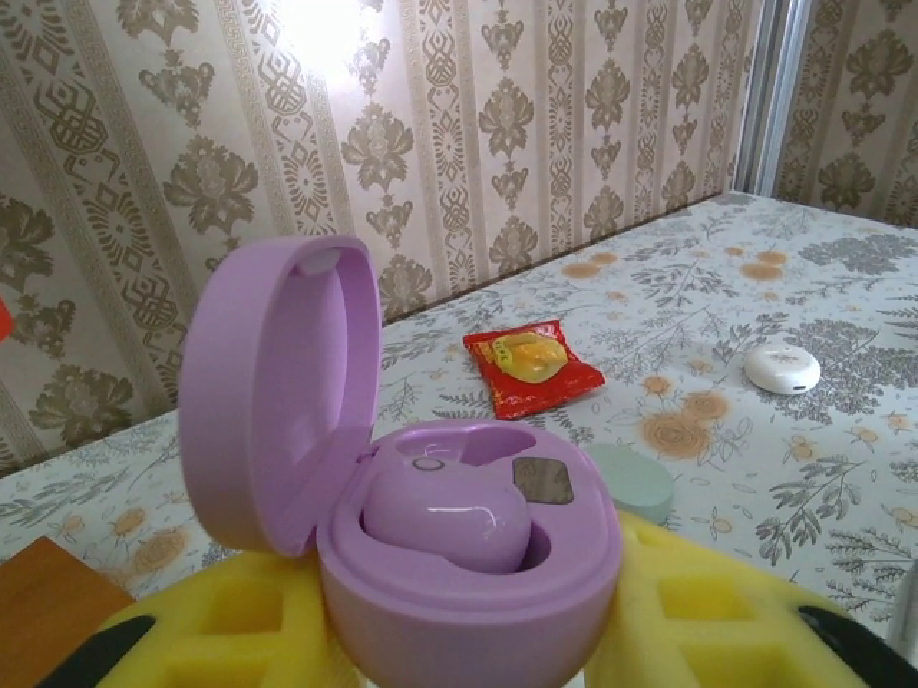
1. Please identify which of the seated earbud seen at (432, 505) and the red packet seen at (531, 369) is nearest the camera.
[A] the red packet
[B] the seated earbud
B
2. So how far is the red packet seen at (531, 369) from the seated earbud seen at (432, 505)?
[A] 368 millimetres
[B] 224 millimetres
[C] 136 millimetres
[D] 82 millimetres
A
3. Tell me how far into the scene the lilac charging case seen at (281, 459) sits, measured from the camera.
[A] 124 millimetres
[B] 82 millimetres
B
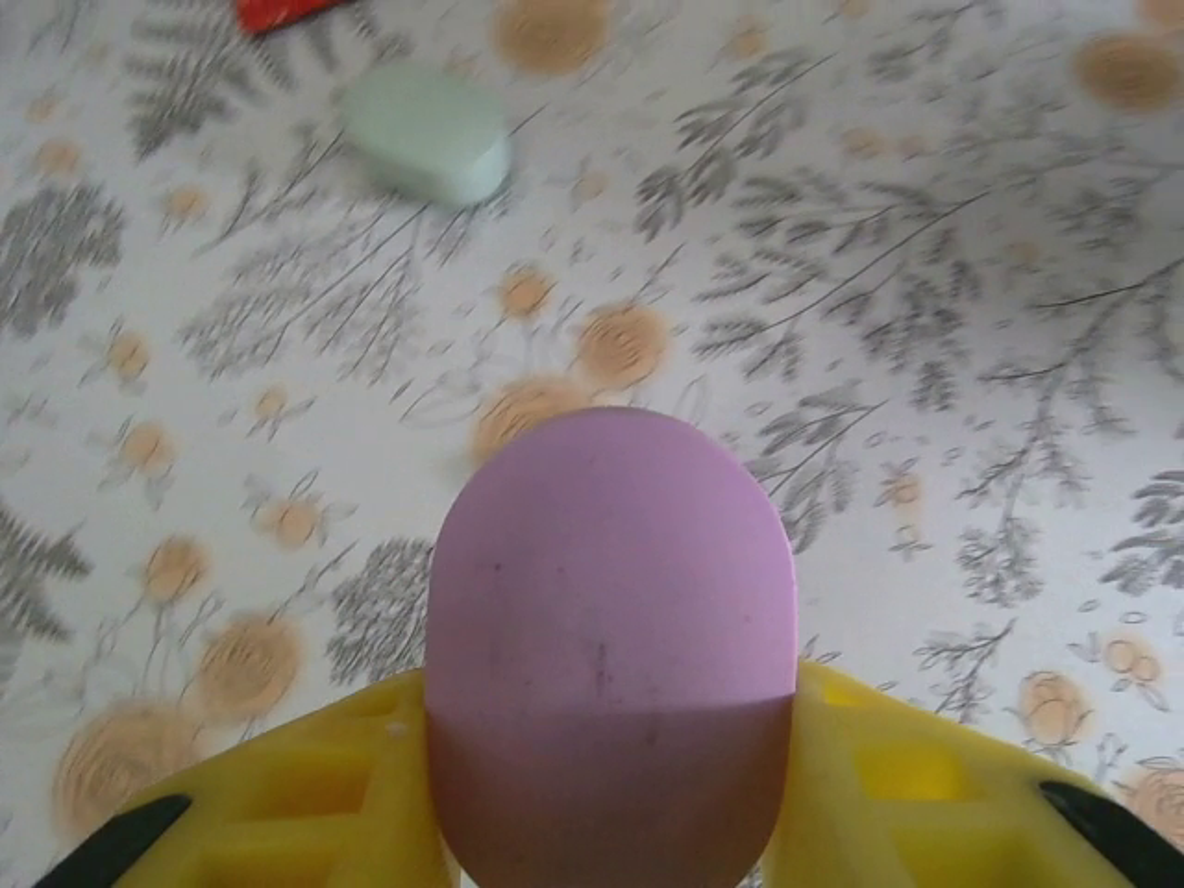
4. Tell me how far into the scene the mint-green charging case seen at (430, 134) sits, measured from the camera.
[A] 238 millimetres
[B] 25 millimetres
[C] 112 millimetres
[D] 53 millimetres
A
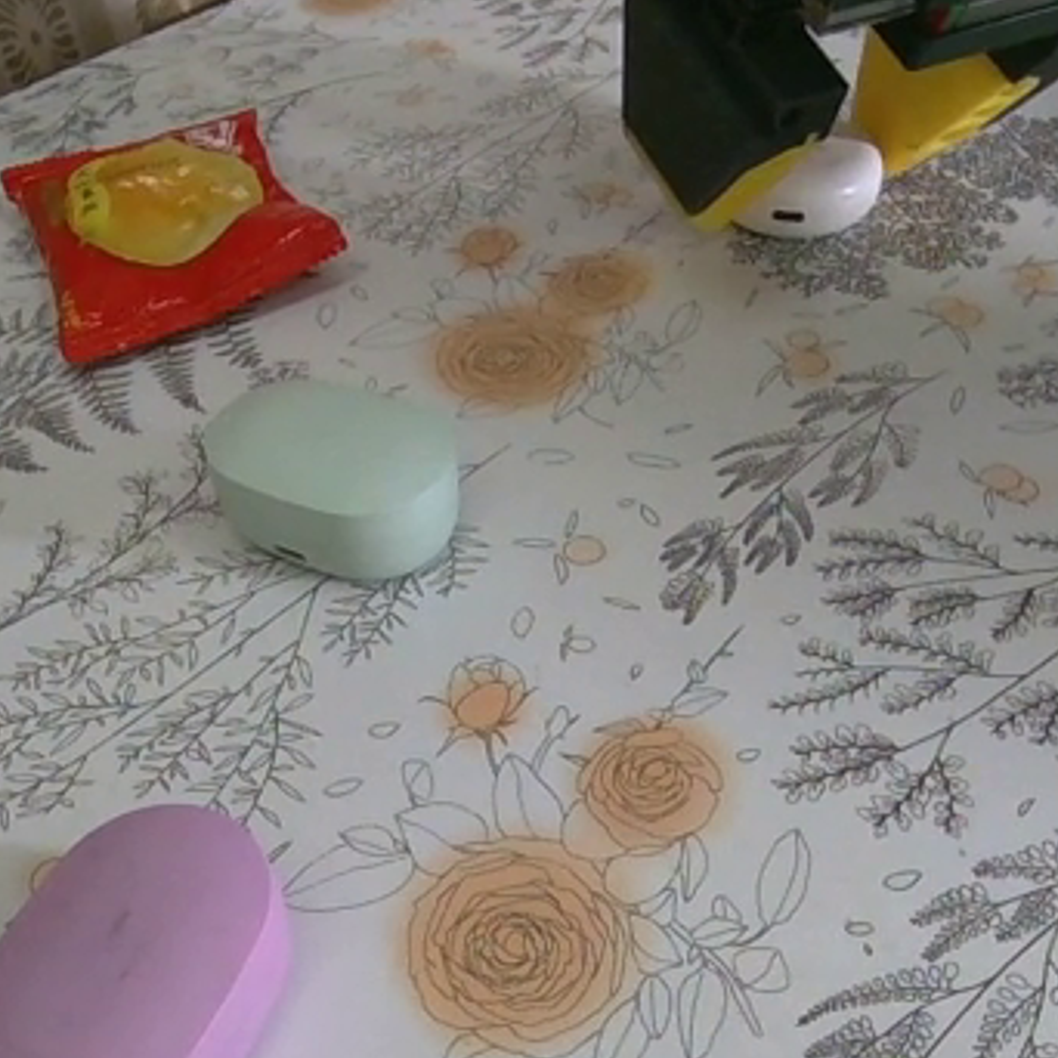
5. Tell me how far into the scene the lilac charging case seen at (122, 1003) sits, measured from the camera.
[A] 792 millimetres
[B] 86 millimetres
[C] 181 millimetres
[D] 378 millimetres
C
